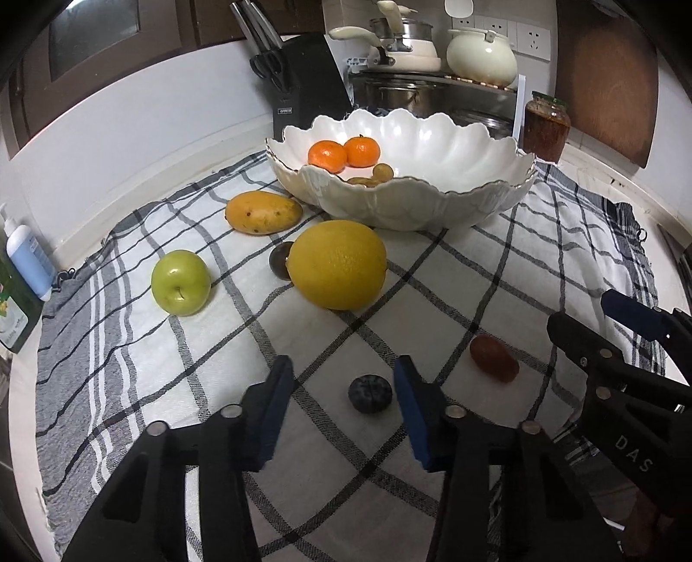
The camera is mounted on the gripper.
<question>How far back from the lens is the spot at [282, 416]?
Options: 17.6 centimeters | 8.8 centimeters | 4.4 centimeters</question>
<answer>8.8 centimeters</answer>
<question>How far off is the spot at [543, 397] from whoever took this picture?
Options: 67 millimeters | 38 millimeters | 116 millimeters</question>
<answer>116 millimeters</answer>
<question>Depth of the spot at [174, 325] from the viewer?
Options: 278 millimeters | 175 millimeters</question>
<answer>175 millimeters</answer>
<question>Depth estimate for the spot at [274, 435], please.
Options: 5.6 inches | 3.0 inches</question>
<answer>3.0 inches</answer>
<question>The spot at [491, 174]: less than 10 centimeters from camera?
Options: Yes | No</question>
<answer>No</answer>
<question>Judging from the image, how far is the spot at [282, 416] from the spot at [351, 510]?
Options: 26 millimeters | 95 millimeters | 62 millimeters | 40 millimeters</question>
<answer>62 millimeters</answer>
